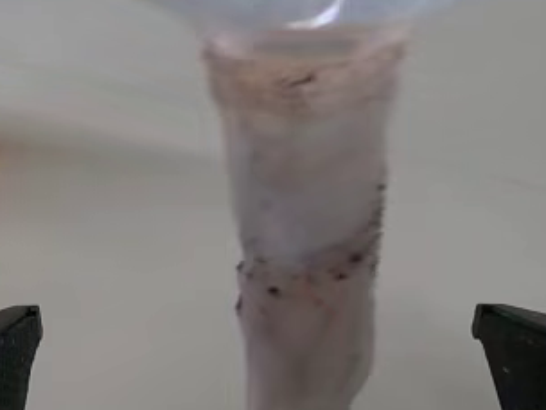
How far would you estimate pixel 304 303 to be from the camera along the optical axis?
73 millimetres

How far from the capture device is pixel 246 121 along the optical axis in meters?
0.067

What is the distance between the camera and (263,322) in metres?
0.077

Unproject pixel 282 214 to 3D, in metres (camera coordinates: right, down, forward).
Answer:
(0.001, 0.001, 0.069)

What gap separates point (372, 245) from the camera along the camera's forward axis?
75 millimetres

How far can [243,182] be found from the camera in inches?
2.78

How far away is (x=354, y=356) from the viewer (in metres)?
0.081

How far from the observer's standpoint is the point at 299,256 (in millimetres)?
71

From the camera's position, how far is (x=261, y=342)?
78mm

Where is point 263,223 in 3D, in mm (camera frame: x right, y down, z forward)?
(-1, 2, 71)

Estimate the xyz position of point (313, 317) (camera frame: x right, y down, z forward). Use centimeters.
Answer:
(0.4, 1.2, 7.5)

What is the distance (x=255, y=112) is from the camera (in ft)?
0.215
